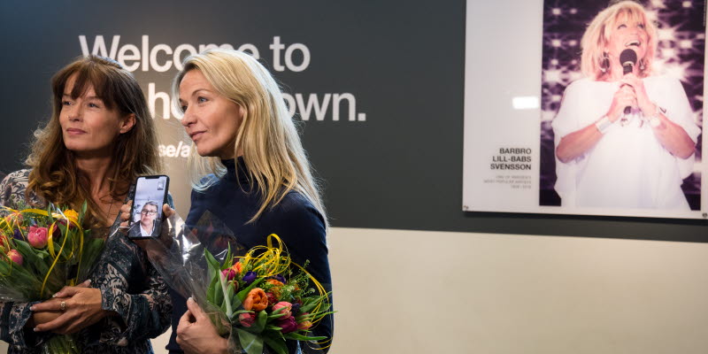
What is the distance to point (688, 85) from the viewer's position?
300 cm

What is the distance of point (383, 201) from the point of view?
3406 millimetres

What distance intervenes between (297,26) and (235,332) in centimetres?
243

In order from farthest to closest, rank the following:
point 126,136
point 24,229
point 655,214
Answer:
point 655,214, point 126,136, point 24,229

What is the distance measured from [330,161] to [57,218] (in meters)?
1.98

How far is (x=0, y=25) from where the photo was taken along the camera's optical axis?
3.90 m

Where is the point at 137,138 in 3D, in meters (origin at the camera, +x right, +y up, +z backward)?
(-0.67, 0.12, -2.00)

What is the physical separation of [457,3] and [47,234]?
238cm

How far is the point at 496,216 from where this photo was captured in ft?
10.7

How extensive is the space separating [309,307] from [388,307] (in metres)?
2.05

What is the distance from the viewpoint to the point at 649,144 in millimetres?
3045

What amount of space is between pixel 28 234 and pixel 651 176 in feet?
8.72

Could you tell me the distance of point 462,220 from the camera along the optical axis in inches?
130

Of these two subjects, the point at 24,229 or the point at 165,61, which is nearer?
the point at 24,229

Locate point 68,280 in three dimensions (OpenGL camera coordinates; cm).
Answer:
(-74, -27, -168)

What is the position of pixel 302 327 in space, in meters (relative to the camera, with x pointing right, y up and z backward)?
(-0.11, -0.33, -1.42)

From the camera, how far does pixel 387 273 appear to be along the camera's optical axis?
11.2ft

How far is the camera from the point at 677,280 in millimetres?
3084

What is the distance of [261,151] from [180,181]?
2256 mm

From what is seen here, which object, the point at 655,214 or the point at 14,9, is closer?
the point at 655,214

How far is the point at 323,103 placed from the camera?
11.4 ft

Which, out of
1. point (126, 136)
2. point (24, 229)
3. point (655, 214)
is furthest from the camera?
point (655, 214)

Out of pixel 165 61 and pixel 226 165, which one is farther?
pixel 165 61
